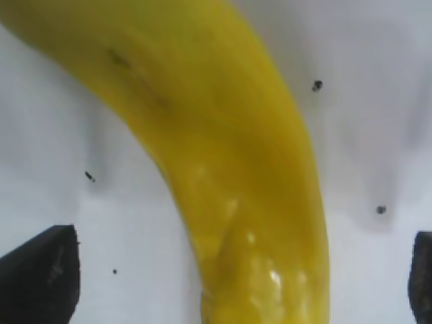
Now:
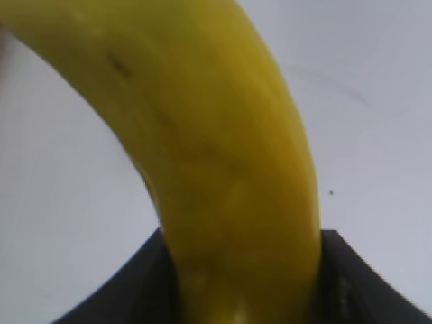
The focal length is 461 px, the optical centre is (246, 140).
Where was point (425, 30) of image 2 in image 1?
out of view
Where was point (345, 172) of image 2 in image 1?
[350, 23]
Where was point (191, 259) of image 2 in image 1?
moved
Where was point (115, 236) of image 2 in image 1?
out of view
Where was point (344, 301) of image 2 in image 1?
on the gripper
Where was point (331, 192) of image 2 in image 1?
[320, 76]
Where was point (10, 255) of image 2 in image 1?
out of view
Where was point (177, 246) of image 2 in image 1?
on the gripper
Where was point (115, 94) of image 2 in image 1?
moved
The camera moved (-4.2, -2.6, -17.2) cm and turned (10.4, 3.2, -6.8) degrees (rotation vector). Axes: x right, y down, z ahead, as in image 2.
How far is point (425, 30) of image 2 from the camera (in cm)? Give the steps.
In image 1: out of view, so can't triangulate
Estimated depth ~ 29.2 cm
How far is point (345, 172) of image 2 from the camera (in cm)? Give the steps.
In image 1: (350, 23)
Lens distortion: small
With the camera's turn undone = (350, 23) rotated by (-10.4, -3.2, 6.8) degrees = (329, 121)
Shift in y = 121 - 172 = -51 px
Pixels from centre = 121 - 140 = -19 px
Depth = (focal length * move down - pixels from centre * move ahead) / shift = (461 * (-2.6) - (-19) * (-17.2)) / (-51) = (-1198.6 - 326.8) / (-51) = -1525.4 / (-51) = 29.9 cm
